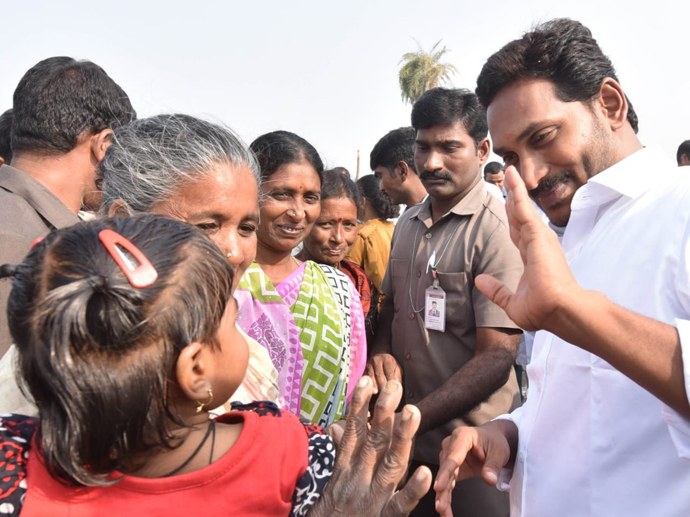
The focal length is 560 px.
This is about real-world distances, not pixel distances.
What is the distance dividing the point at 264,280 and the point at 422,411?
3.12 ft

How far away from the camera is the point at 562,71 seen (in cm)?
196

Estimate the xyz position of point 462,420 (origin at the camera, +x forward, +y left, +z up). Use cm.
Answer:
(287, -60, -83)

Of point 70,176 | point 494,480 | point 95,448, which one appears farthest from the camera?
point 70,176

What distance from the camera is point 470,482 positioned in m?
2.87

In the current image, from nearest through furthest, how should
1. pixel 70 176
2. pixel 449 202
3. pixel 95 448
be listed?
pixel 95 448 < pixel 70 176 < pixel 449 202

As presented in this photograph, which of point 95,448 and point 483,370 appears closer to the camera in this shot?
point 95,448

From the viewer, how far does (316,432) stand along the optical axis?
1.35 metres

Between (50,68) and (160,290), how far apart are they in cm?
225

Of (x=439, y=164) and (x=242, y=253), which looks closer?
(x=242, y=253)

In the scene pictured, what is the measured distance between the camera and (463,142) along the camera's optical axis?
338 centimetres

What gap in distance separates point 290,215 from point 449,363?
1.14 m

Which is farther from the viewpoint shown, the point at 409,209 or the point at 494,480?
the point at 409,209

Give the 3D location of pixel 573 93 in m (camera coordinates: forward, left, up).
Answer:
(1.95, -0.80, 0.58)

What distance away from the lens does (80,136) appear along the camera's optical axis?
2.65m

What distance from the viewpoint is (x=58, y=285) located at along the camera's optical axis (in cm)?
98

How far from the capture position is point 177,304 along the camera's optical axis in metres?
1.04

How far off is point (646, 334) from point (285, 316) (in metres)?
1.63

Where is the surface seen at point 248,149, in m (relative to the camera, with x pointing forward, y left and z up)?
(2.02, 0.35, 0.40)

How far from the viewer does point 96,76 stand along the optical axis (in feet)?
9.04

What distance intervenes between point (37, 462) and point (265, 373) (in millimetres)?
814

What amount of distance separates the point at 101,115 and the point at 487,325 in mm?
2145

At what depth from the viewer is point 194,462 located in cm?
115
